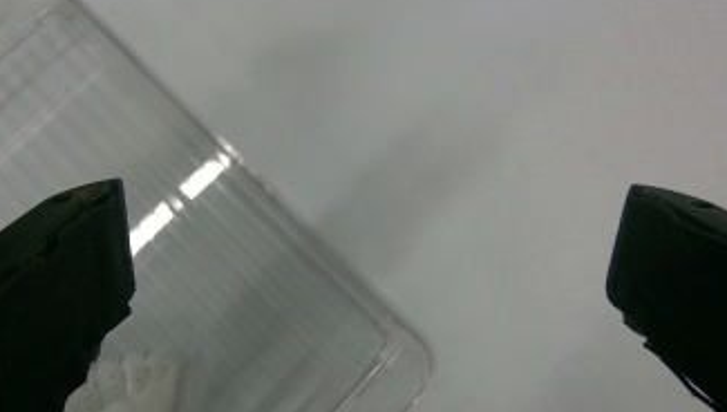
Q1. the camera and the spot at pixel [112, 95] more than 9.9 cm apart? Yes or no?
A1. Yes.

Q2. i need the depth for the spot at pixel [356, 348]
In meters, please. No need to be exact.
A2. 0.22 m.

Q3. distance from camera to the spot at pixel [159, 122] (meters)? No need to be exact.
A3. 0.23 m.

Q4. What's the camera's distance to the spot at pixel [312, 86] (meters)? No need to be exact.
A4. 0.24 m.

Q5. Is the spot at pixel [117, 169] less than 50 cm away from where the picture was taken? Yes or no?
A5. Yes.

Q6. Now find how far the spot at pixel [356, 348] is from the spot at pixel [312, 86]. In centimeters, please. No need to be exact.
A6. 13 cm.

